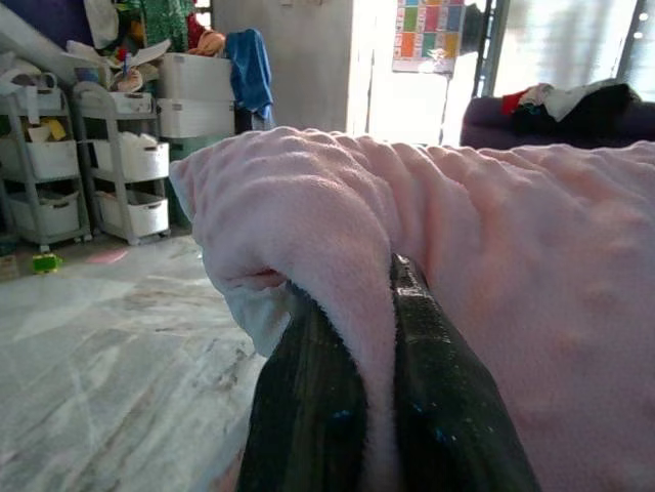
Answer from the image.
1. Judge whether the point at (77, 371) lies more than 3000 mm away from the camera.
Nope.
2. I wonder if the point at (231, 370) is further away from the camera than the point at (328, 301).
Yep.
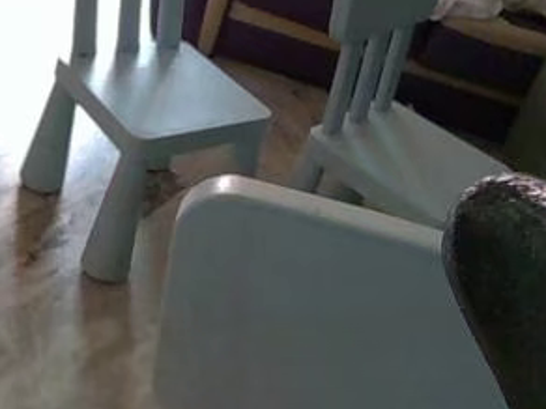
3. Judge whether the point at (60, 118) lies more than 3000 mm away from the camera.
Nope.
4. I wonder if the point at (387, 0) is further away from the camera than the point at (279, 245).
Yep.
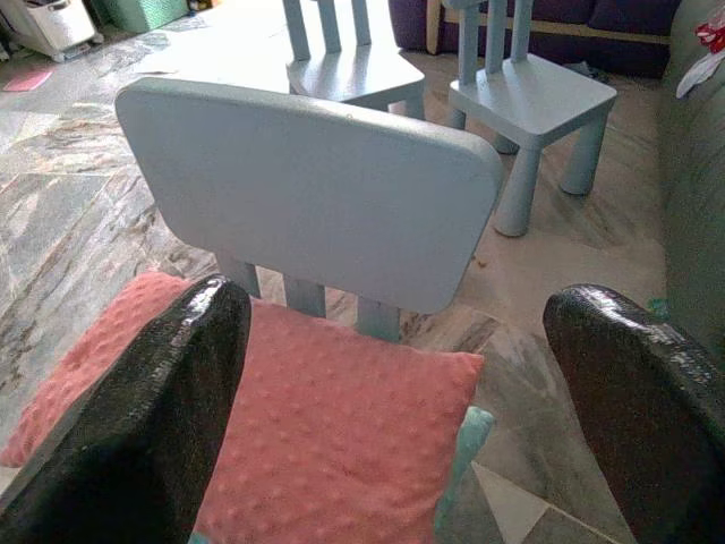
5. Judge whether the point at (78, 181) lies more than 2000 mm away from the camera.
Nope.
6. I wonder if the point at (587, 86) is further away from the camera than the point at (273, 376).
Yep.
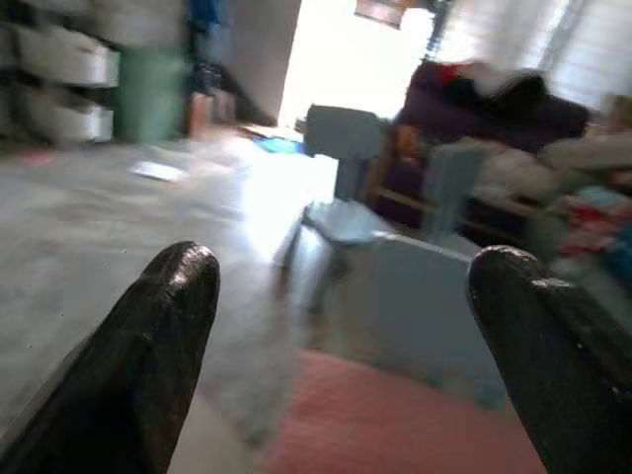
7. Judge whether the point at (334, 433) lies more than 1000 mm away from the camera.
Nope.
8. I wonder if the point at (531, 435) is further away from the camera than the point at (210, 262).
Nope.
